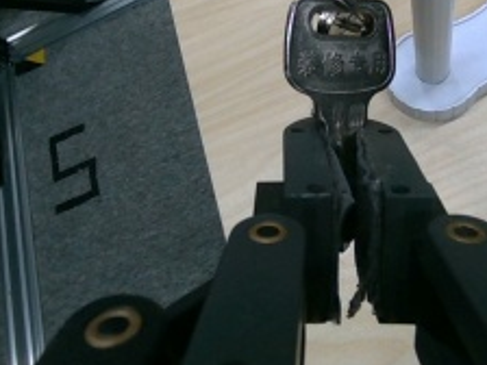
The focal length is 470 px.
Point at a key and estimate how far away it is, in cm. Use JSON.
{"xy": [340, 66], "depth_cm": 11.5}
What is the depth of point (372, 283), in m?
0.084
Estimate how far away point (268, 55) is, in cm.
33.7
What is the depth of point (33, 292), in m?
1.020
